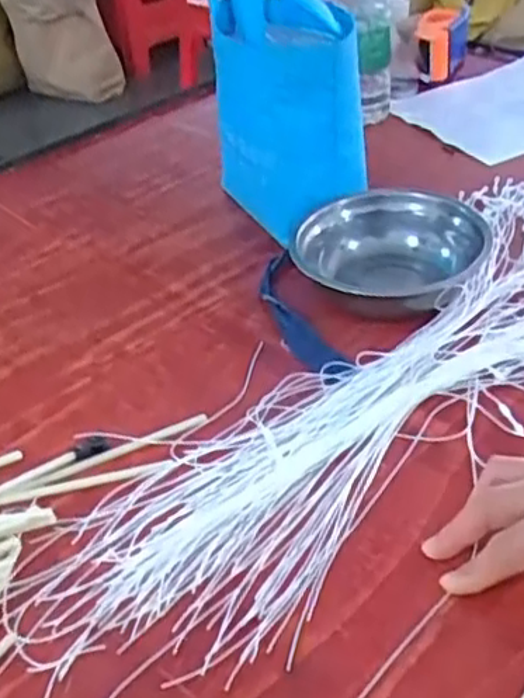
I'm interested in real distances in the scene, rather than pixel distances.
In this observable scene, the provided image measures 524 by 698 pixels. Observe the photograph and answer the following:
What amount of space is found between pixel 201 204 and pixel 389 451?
15.69 inches

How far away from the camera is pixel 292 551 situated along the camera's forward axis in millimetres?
477

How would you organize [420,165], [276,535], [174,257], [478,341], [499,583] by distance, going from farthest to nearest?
[420,165] → [174,257] → [478,341] → [276,535] → [499,583]

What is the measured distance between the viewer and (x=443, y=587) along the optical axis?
44.5 cm

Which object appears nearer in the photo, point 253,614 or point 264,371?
point 253,614

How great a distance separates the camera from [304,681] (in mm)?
413

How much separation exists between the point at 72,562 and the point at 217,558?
0.284 ft

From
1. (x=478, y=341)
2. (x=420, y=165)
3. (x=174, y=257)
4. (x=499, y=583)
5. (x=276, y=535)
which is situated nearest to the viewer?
(x=499, y=583)

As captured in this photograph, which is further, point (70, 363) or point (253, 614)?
point (70, 363)

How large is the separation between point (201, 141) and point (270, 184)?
0.819 ft

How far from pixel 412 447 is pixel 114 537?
0.661 feet

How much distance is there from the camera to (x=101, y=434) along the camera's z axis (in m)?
0.564

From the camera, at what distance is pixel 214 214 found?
2.680ft

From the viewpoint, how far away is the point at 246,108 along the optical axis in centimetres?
71.0

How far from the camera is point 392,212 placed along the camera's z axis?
720 mm

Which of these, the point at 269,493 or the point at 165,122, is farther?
the point at 165,122

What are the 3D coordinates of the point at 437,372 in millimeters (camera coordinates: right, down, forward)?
(127, 17, 573)

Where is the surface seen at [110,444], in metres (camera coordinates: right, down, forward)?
(-0.104, 0.066, 0.558)

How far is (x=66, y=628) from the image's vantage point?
17.69 inches

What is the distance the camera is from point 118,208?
2.756 ft

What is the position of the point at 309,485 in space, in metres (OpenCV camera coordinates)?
(0.031, 0.088, 0.514)

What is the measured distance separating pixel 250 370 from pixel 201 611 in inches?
8.40

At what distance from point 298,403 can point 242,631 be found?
0.601ft
